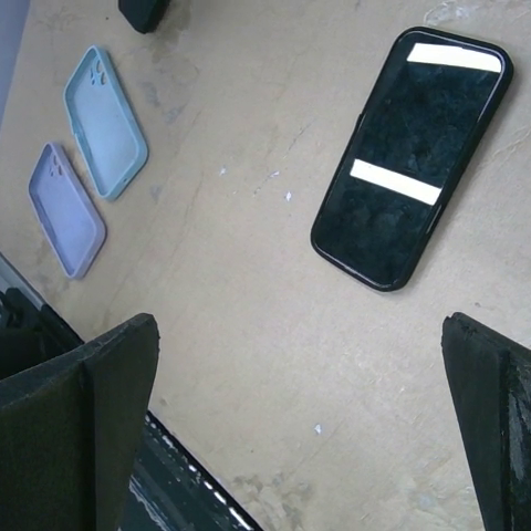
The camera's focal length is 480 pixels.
Q1. Compute the real length of the black phone case @ <454, 39>. In cm, please. Reply in plain English.
A1. I'd put the black phone case @ <454, 39> at 15.1 cm.

Q2. At what distance from the camera does the light blue case @ <105, 127> appear? In cm, please. Reply in plain English.
A2. Roughly 47.5 cm.

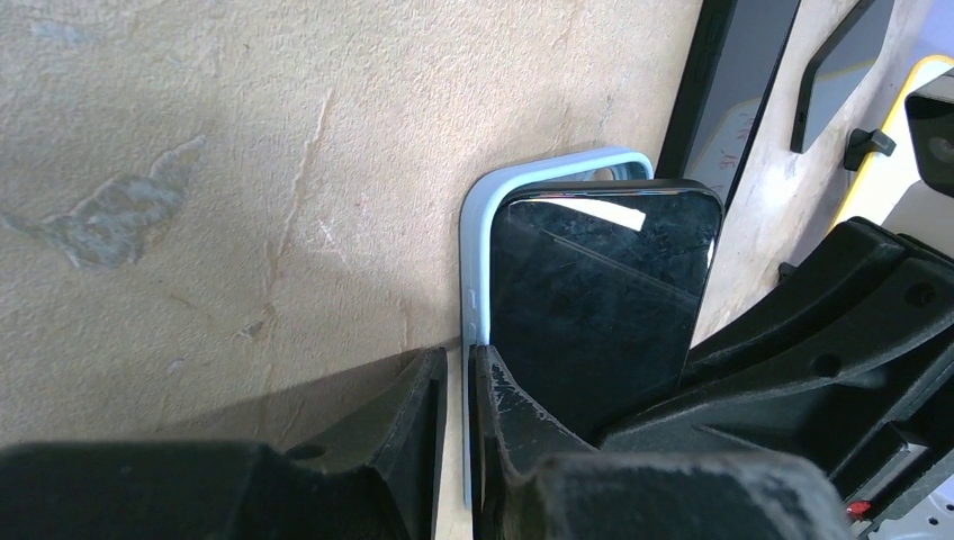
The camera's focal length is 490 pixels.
Q3. At what distance from the camera does the phone @ <601, 244> appear? In cm, please. Reply in plain English.
A3. Roughly 14.8 cm.

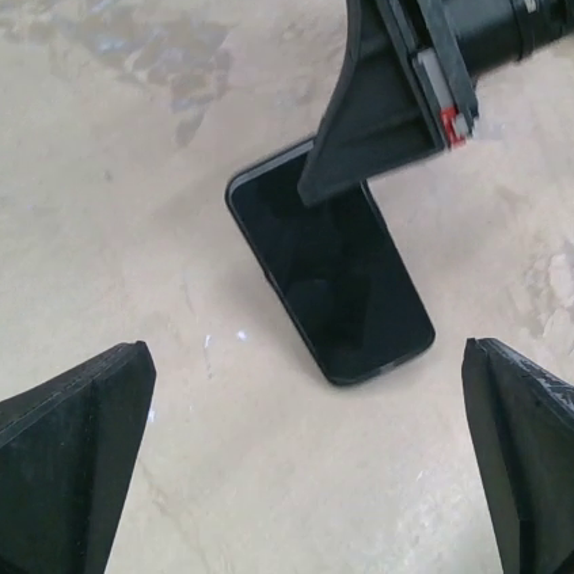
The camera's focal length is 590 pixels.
Q4. At what distance from the camera does the phone @ <324, 251> appear? In cm, please. Reply in plain English.
A4. Roughly 34.5 cm.

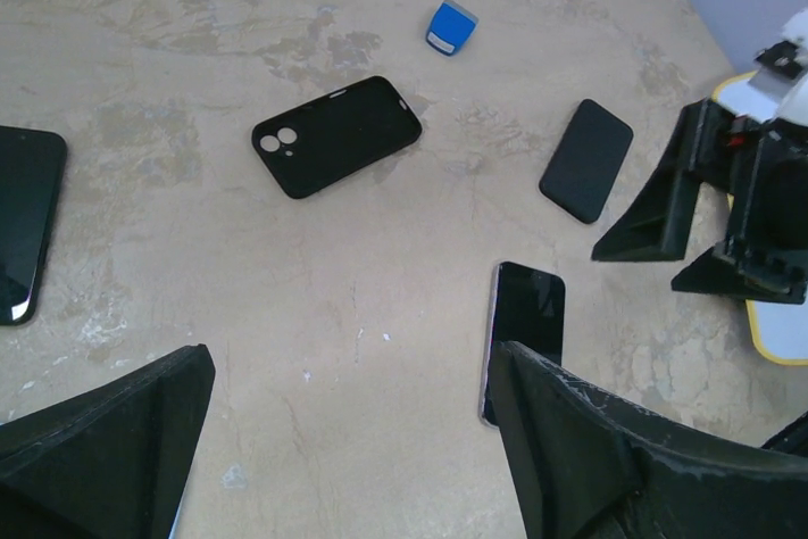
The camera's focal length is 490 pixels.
Q5. At what distance from the camera does the black phone case @ <580, 175> appear? In cm, please. Reply in plain English.
A5. Roughly 50.6 cm.

